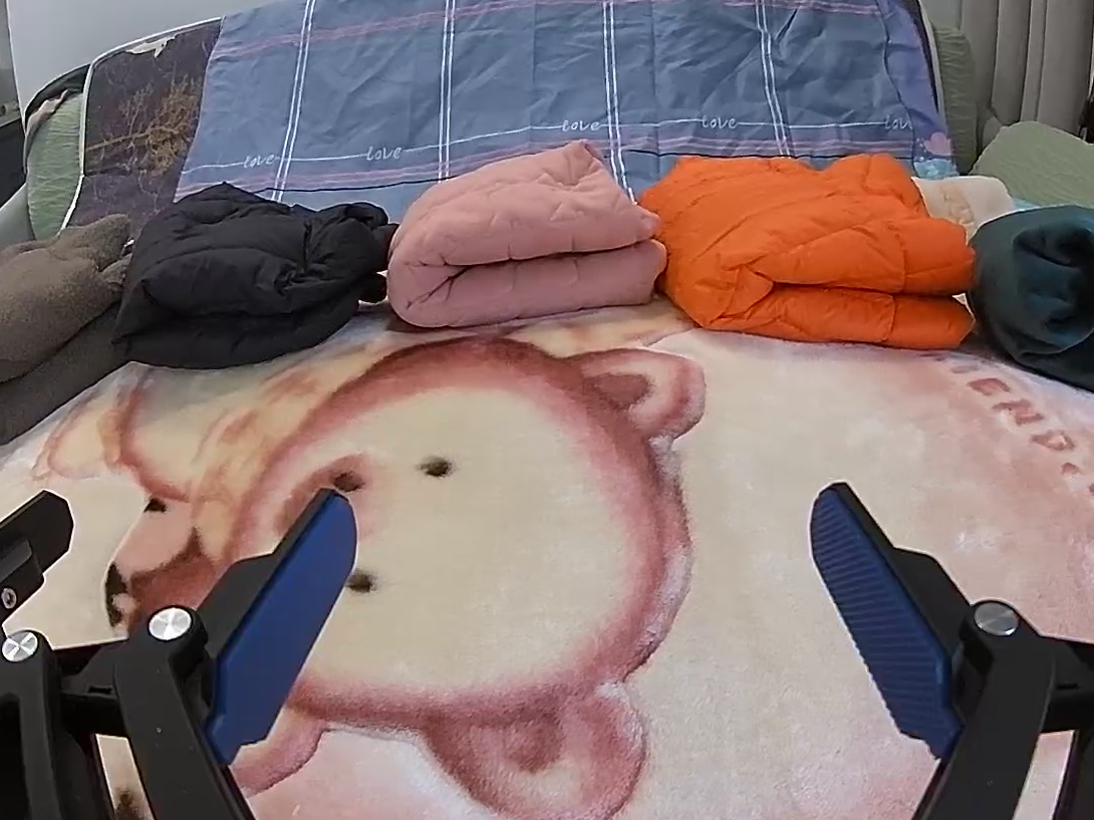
If the photo is flipped horizontally, on which side of the black jacket seen at 236,276 would the dark green fleece appear: right or left?
[A] right [B] left
Answer:
[B] left
Would the black jacket seen at 236,276 have to move leftward in the image to sit directly above or below the dark green fleece?
[A] yes [B] no
Answer:
[B] no
